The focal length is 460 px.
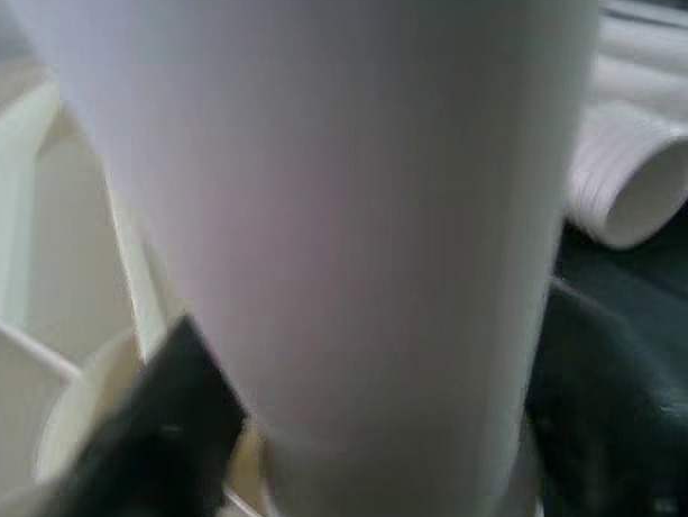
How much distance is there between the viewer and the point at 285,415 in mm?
57

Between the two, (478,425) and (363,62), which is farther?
(478,425)

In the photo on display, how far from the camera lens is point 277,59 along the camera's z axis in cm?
3.6

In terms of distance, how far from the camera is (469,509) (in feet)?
0.205

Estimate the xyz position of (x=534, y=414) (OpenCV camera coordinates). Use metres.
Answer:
(0.029, 0.023, 0.068)

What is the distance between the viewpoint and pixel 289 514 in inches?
2.76

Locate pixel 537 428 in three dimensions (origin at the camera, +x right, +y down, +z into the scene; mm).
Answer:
(29, 25, 68)

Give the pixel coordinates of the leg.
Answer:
(347, 217)

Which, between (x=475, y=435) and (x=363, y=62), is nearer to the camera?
(x=363, y=62)

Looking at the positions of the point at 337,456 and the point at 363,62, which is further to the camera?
the point at 337,456

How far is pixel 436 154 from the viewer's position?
0.040 metres

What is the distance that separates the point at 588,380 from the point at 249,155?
0.171 feet

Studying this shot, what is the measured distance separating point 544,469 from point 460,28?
6.2 cm

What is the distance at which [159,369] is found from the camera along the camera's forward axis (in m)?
0.064

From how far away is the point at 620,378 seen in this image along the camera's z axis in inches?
2.27

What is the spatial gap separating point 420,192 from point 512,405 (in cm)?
3.5

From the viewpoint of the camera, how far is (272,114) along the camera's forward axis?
0.038 m

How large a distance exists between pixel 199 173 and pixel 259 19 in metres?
0.016
